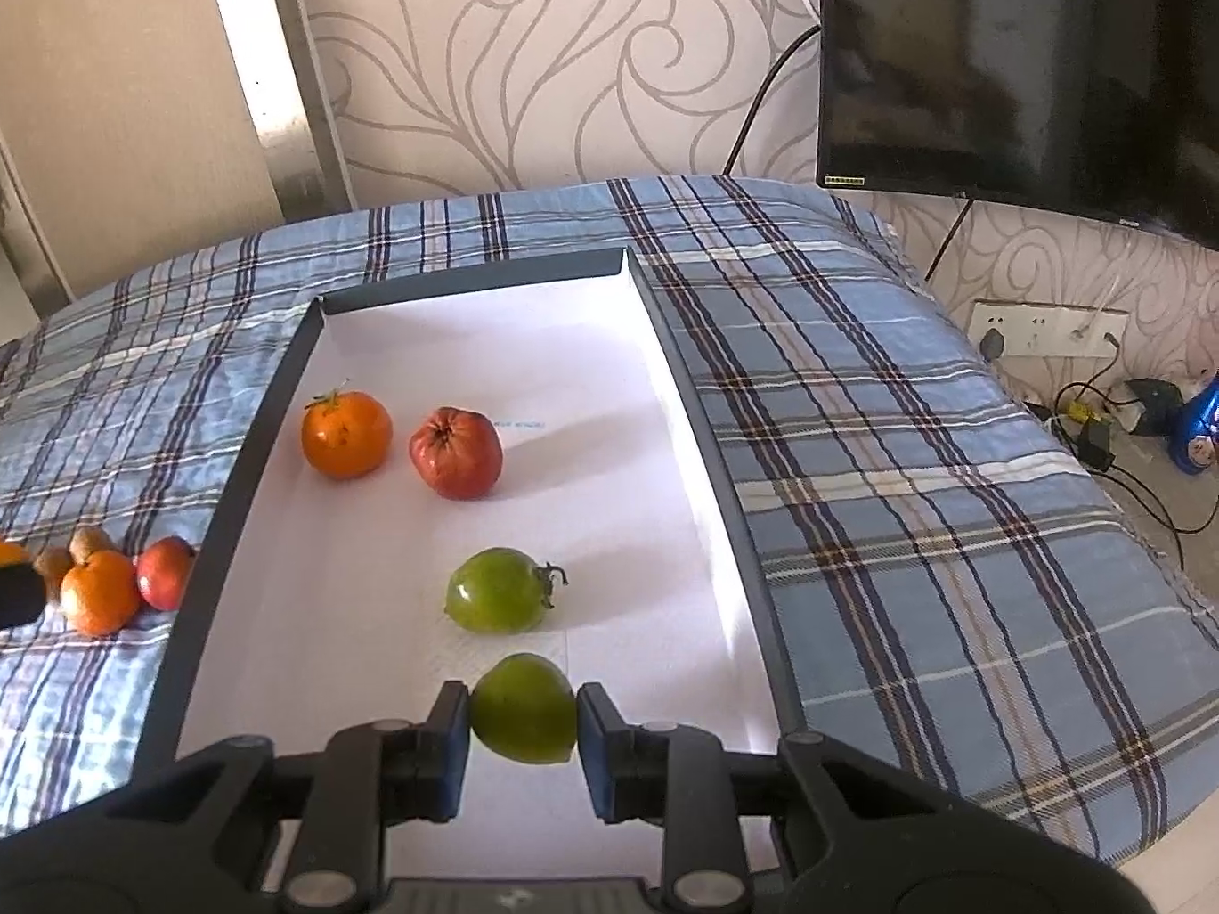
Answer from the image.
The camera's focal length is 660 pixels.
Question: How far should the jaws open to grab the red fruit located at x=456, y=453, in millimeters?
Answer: 35 mm

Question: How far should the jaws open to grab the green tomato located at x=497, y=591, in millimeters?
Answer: 31 mm

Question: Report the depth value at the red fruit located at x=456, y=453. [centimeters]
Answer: 23.4 cm

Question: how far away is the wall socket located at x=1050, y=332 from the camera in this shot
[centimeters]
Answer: 66.6 cm

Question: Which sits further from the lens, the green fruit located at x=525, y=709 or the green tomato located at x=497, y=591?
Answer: the green tomato

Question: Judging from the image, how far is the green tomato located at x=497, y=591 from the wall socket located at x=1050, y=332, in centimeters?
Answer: 93.6 cm

